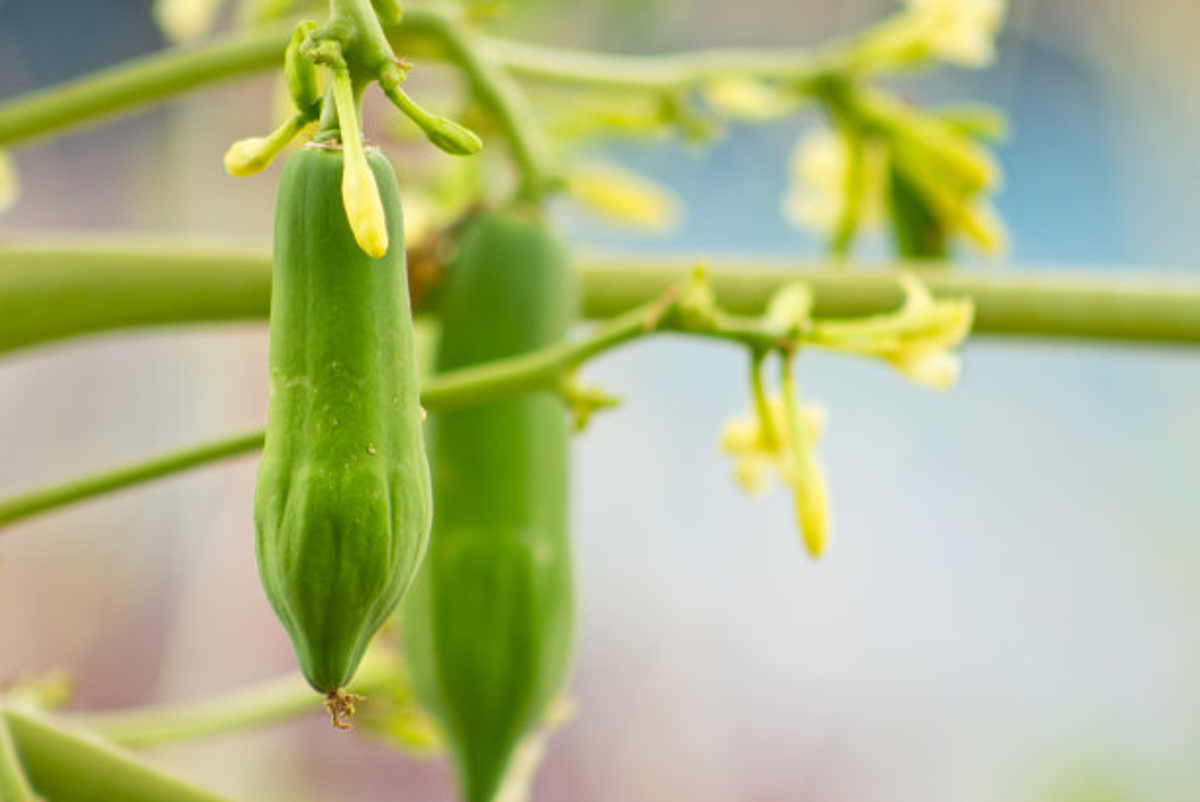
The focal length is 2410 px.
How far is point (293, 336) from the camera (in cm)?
42.7
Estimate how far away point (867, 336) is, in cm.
53.4
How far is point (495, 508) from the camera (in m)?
0.588
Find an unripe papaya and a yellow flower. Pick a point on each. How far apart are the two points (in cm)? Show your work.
Unripe papaya: pixel (338, 424), depth: about 42.5 cm
Yellow flower: pixel (357, 175), depth: about 41.2 cm
Offset across the image: about 4.3 cm
Depth offset = 42.5 - 41.2 = 1.3 cm
Straight-line distance = sqrt(offset across the image^2 + depth offset^2) = sqrt(4.3^2 + 1.3^2) = 4.5 cm
